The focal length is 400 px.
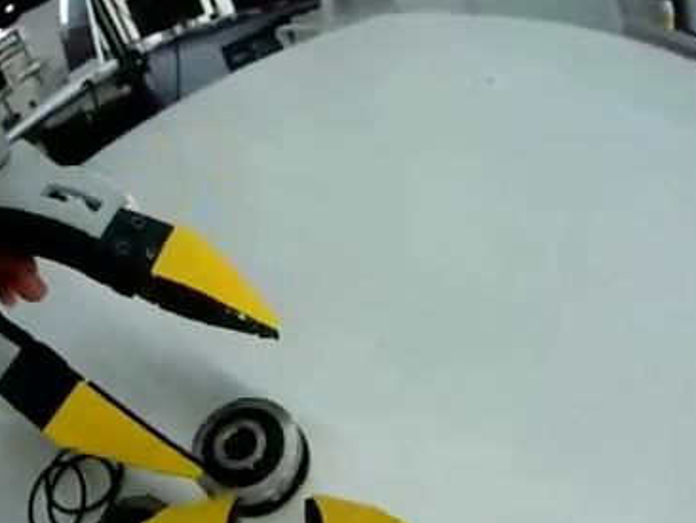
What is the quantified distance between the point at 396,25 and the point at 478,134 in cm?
64.6

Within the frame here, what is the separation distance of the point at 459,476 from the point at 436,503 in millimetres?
13

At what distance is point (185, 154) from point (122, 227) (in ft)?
1.040

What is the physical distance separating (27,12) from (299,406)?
5818 mm

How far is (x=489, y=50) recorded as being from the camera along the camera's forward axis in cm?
53.9

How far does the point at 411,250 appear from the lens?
0.715 ft

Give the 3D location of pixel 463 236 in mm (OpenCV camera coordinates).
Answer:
(65, -15, 220)

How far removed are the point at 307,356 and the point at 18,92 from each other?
4942 mm

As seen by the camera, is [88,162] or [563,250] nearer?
[563,250]

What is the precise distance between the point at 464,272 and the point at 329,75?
1.423 feet

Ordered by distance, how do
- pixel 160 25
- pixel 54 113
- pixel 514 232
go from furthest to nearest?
pixel 160 25
pixel 54 113
pixel 514 232

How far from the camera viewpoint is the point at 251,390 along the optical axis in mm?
164

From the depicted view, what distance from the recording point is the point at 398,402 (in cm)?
15.1

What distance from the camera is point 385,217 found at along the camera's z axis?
0.243 m

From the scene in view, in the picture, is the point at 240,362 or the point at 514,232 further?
the point at 514,232

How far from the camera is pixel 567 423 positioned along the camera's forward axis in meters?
0.130

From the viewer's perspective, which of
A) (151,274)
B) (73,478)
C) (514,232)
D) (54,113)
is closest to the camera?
(151,274)

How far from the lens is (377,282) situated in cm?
20.3

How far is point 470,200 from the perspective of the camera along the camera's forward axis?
0.801ft

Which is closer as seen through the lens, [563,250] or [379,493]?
[379,493]

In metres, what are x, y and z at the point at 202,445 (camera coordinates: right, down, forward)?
(-0.050, 0.065, 0.125)

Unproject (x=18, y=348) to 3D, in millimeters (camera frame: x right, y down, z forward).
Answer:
(-99, 25, 89)

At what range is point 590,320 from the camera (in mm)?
163
